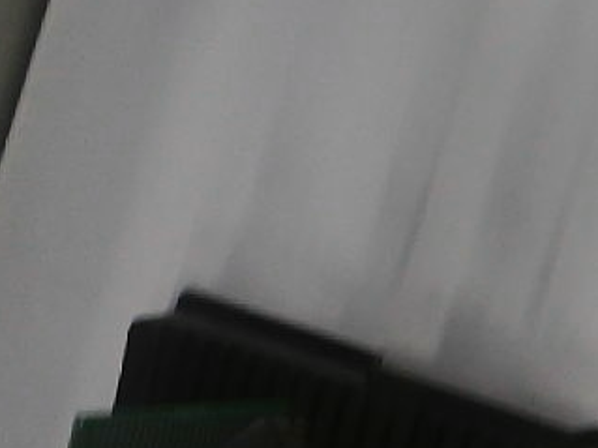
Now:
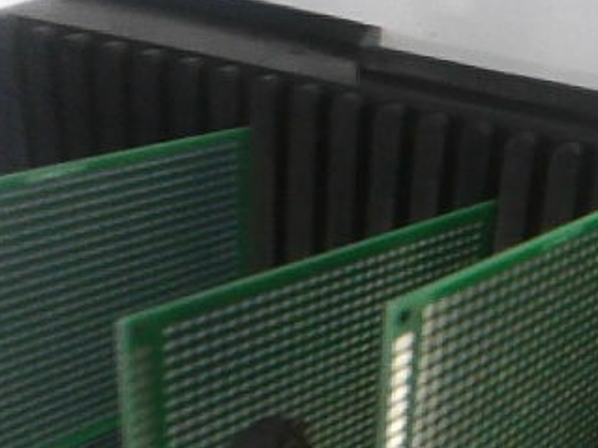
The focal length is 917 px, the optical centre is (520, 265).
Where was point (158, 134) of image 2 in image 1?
[237, 403]
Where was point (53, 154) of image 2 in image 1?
[164, 408]
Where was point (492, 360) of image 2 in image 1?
out of view
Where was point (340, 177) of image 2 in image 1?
[344, 441]
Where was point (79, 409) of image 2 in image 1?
out of view
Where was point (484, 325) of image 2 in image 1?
out of view
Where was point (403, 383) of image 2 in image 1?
out of view
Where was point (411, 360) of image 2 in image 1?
out of view
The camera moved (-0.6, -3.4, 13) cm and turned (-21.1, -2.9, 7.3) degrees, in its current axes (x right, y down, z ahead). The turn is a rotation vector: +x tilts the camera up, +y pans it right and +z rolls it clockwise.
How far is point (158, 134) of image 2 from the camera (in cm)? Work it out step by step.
Same point in image 1: (237, 403)
Lens distortion: small
Corrected for the turn = (237, 403) rotated by (21.1, 2.9, -7.3) degrees = (284, 95)
Disparity in x = 284 - 158 = 126 px
Pixels from centre = 284 - 520 = -236 px
Depth = (focal length * move right - pixels from centre * move ahead) / disparity = (917 * (-0.6) - (-236) * 13) / 126 = (-550.2 - (-3068)) / 126 = 2517.8 / 126 = 20.0 cm
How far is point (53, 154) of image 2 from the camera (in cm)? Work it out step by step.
Same point in image 1: (164, 408)
Lens distortion: small
Corrected for the turn = (164, 408) rotated by (21.1, 2.9, -7.3) degrees = (215, 109)
Disparity in x = 215 - 53 = 162 px
Pixels from centre = 215 - 520 = -305 px
Depth = (focal length * move right - pixels from centre * move ahead) / disparity = (917 * (-0.6) - (-305) * 13) / 162 = (-550.2 - (-3965)) / 162 = 3414.8 / 162 = 21.1 cm
